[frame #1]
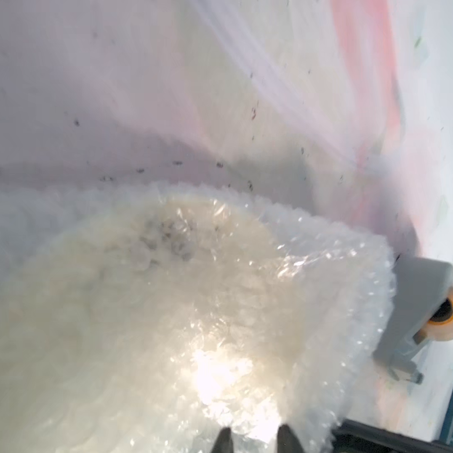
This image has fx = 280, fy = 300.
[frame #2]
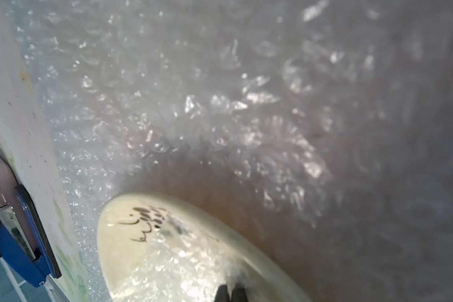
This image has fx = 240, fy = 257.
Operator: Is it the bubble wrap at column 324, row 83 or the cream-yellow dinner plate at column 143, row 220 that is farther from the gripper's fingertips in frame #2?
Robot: The bubble wrap.
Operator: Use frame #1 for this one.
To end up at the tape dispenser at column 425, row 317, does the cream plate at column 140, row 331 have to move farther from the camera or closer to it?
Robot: Farther.
